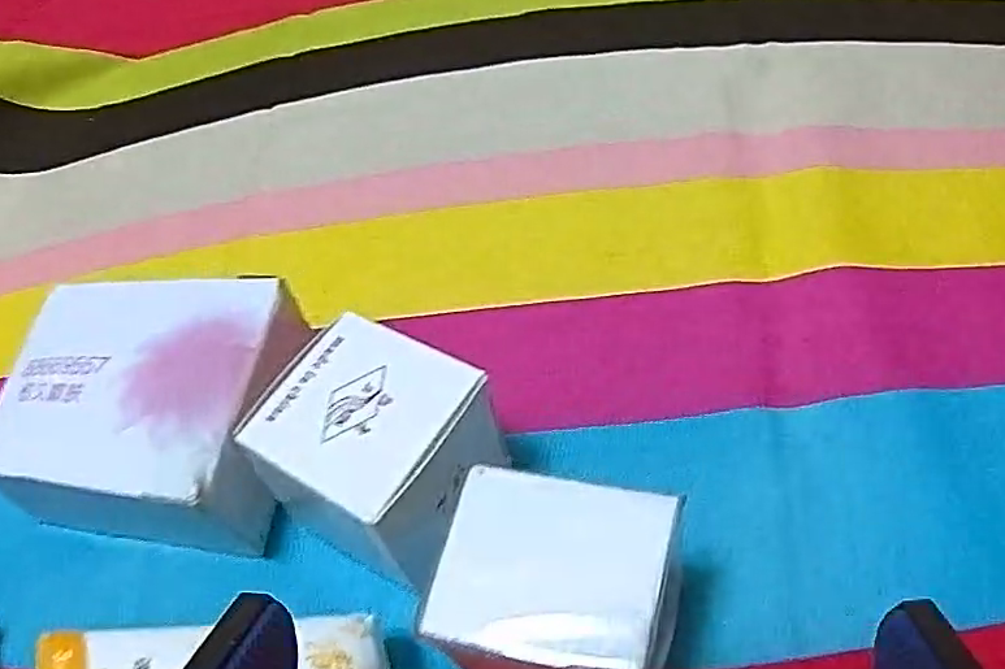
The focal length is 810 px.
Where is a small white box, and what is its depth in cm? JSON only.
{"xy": [555, 576], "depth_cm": 13.1}
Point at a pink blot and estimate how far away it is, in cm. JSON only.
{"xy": [187, 377], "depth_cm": 17.9}
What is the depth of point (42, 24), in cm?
33.4
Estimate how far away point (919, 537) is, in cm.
17.2
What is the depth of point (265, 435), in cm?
15.8
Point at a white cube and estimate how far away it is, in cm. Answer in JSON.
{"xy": [115, 417], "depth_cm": 17.4}
